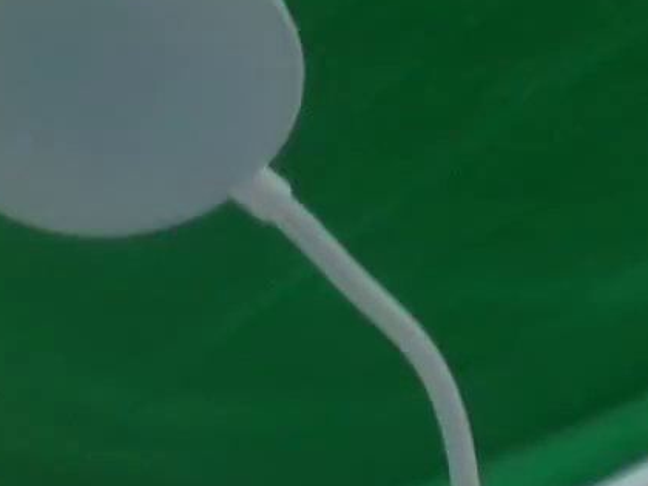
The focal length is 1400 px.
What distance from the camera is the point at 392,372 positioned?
69.5 cm

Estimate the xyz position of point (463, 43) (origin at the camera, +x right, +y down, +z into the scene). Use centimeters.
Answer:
(6.3, -9.0, 63.0)

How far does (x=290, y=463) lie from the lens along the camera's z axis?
71.7 cm

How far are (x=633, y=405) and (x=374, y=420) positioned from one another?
130mm

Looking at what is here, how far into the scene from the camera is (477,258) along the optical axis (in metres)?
0.667

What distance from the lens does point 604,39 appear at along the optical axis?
626 mm

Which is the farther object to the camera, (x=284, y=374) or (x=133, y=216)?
(x=284, y=374)

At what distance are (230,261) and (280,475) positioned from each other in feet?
0.393

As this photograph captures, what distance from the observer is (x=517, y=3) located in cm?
62.2

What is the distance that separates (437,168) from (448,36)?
6.3 centimetres

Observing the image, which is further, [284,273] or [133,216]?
[284,273]

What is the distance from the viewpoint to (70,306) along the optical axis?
0.684 m

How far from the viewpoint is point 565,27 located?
62.5cm

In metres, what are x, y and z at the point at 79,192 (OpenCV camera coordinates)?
(-0.065, -0.014, 0.384)

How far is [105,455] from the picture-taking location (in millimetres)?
715

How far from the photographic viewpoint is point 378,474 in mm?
715

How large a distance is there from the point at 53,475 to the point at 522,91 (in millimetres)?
304

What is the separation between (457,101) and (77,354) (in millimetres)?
224

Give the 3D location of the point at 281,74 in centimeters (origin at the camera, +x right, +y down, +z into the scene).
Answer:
(-1.1, -4.5, 37.7)

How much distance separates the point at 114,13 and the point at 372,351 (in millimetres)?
355
